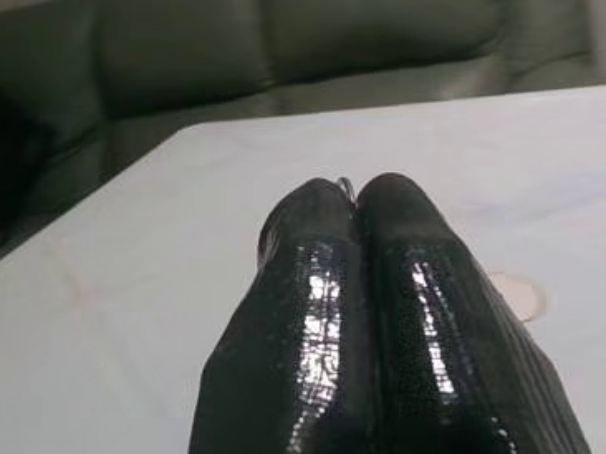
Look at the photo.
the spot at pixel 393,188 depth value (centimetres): 9.2
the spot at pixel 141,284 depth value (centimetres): 43.7
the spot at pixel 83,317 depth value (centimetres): 41.1
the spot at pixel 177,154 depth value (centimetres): 78.0
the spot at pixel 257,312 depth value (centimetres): 6.9
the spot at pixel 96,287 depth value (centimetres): 44.6
